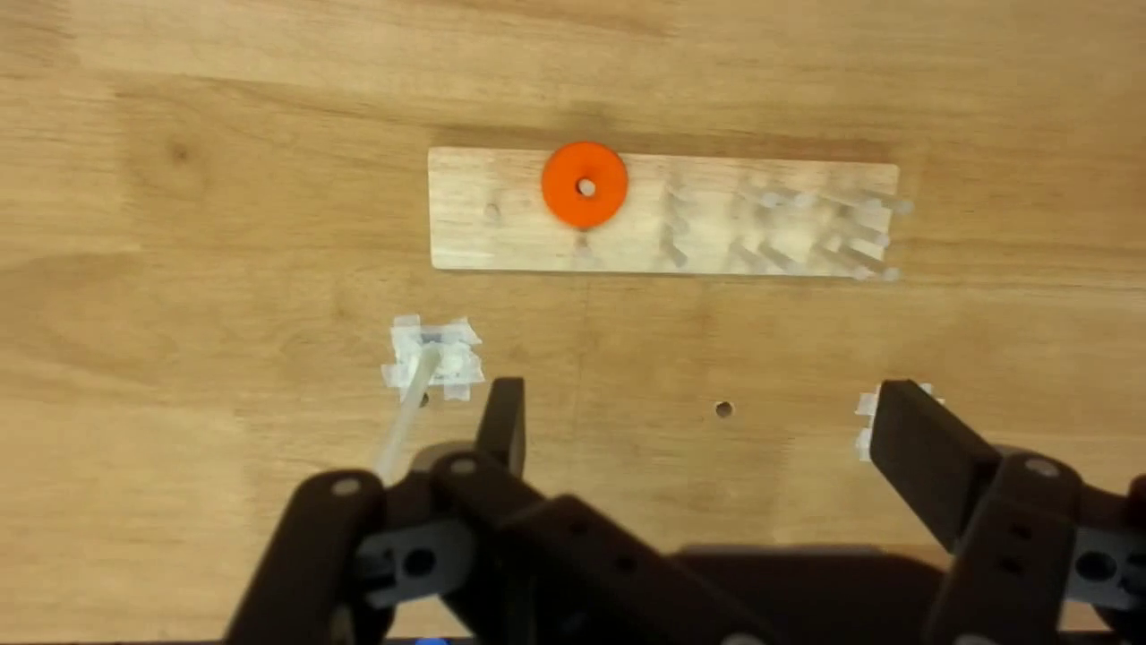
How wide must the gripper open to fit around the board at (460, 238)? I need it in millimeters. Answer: Roughly 54 millimeters.
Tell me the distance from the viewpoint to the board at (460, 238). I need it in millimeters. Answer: That's 296 millimeters.
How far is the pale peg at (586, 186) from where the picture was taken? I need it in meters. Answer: It's 0.291 meters away.
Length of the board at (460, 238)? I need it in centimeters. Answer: around 22.5 centimeters
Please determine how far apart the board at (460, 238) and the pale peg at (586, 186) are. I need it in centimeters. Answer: About 6.1 centimeters.
